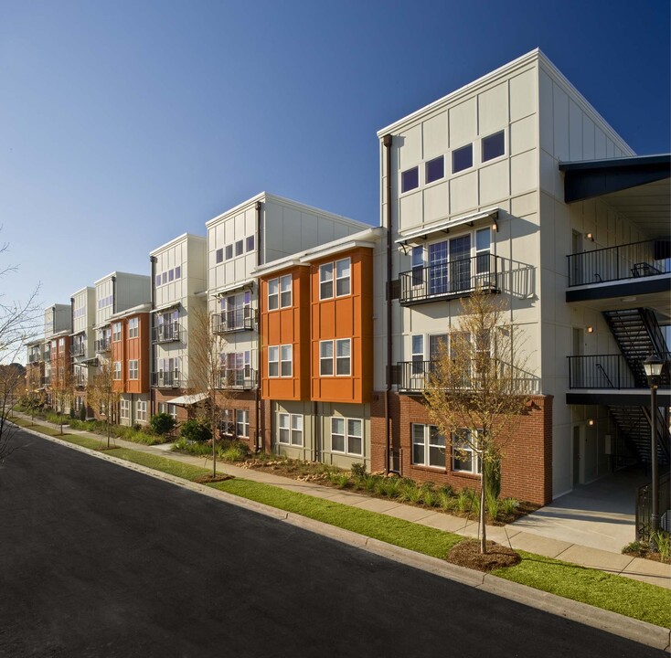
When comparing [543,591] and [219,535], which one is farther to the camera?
[219,535]

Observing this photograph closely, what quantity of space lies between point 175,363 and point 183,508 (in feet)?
69.1

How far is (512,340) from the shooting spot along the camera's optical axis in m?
15.1

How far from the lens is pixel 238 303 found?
29.2 m

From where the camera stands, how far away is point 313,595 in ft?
31.6

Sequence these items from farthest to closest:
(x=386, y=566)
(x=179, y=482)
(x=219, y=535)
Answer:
(x=179, y=482) → (x=219, y=535) → (x=386, y=566)

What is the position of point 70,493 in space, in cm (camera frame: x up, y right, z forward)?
(-634, -1022, 1906)

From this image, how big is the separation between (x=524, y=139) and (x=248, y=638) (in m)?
16.0

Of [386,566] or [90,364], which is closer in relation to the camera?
[386,566]

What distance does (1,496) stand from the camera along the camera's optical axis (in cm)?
1878

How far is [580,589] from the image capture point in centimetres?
950

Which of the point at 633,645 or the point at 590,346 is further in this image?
the point at 590,346

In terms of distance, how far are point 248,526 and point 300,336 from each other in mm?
10509

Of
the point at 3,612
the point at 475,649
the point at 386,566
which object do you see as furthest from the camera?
the point at 386,566

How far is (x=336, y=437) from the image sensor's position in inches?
886

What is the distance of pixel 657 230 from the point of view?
23406 millimetres

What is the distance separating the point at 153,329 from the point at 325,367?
22.1m

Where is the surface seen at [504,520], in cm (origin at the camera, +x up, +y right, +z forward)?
(-544, 479, 1402)

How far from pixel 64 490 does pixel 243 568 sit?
12238 millimetres

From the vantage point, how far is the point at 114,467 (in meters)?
24.9

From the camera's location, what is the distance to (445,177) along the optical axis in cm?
1852

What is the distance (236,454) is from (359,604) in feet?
55.6

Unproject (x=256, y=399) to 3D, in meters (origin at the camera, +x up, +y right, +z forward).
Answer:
(-3.85, -4.30, 26.83)
